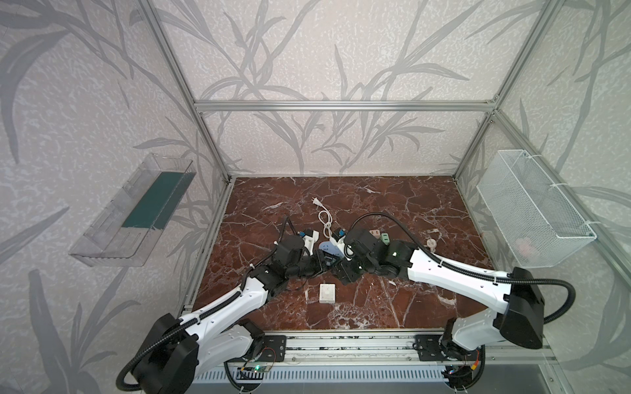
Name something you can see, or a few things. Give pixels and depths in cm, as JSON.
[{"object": "white plug adapter", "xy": [327, 291], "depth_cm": 83.9}, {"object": "aluminium base rail", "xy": [302, 349], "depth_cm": 76.6}, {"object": "aluminium frame", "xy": [199, 107], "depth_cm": 95.5}, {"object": "white wire mesh basket", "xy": [549, 234], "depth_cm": 61.5}, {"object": "white power strip cable", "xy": [325, 216], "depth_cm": 107.8}]
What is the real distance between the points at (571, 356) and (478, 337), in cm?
38.4
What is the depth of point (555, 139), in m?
0.741
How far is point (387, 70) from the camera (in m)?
0.890
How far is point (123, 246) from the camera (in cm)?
61.9
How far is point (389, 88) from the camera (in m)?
0.940
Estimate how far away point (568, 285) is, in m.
0.421
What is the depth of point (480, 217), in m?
1.107
